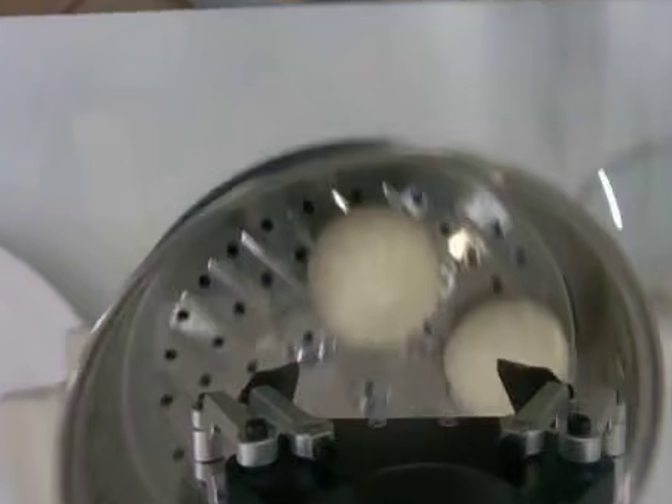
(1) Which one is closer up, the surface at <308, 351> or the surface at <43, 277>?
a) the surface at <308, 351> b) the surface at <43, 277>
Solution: a)
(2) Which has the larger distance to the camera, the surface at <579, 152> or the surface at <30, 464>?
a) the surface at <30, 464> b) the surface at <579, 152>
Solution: b)
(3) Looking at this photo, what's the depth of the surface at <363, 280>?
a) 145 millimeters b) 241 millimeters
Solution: b)
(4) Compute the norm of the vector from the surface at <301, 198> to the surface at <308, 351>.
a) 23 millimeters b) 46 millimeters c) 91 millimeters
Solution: c)
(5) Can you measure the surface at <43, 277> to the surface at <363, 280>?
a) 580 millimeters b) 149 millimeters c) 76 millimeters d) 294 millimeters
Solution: d)
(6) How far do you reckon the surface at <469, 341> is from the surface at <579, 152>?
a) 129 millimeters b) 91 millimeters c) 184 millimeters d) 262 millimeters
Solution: d)
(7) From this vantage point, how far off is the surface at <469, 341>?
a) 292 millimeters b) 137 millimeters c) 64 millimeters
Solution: a)
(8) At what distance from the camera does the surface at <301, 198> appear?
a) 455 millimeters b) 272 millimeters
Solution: b)
